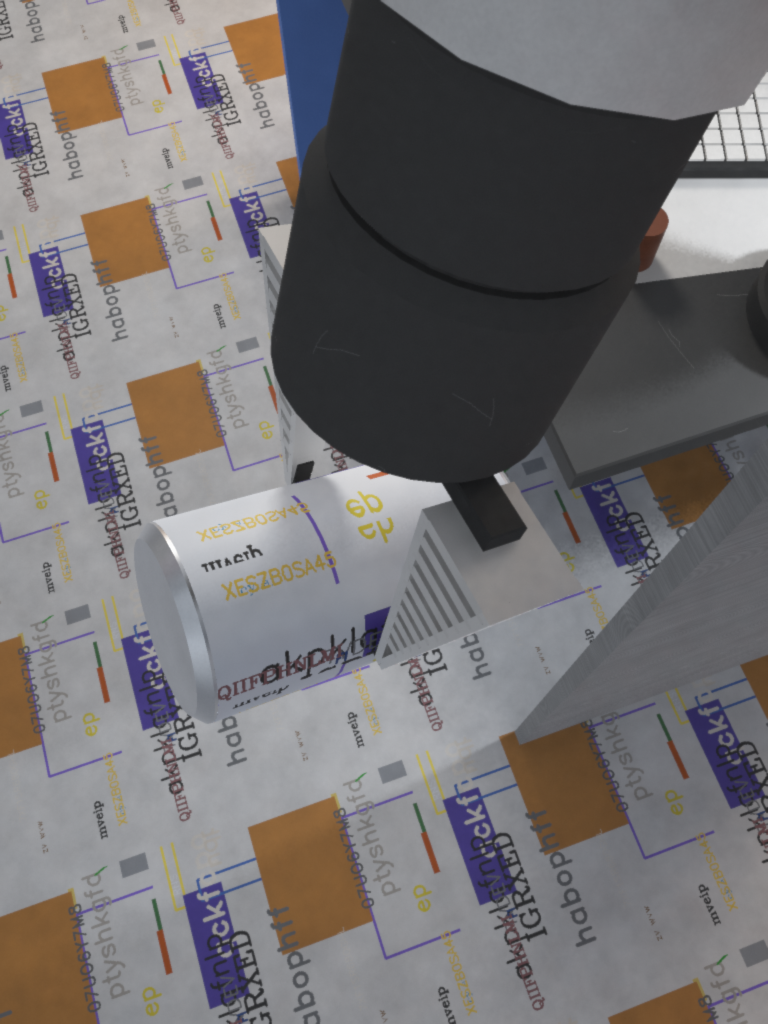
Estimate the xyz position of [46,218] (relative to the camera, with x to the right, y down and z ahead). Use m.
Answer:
(-0.623, -0.542, 1.647)

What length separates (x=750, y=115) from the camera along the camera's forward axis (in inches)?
33.43

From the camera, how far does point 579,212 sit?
0.148 m

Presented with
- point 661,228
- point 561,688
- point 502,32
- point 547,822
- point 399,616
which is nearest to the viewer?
point 502,32

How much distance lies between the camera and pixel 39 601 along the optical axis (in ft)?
4.496

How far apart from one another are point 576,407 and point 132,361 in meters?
0.993

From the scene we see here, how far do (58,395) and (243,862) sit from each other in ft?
2.676

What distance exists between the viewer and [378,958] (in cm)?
118.2

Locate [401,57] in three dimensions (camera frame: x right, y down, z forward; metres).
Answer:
(0.003, -0.070, 0.138)

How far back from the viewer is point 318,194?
17.1cm

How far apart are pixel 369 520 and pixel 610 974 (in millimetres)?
1119

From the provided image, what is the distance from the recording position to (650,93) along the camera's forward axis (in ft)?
0.417

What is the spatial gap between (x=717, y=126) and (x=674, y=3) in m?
0.834

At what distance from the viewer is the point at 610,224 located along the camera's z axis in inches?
6.02

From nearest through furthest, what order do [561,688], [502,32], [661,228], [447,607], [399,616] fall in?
[502,32] < [447,607] < [399,616] < [661,228] < [561,688]

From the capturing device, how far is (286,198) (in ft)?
5.445

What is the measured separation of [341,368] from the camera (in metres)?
0.184

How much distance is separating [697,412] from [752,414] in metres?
0.046

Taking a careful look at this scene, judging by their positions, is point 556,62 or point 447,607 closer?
point 556,62

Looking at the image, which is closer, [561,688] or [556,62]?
[556,62]

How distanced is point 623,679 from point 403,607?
0.778m

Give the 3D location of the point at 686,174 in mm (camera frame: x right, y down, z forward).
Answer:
(283, -316, 835)
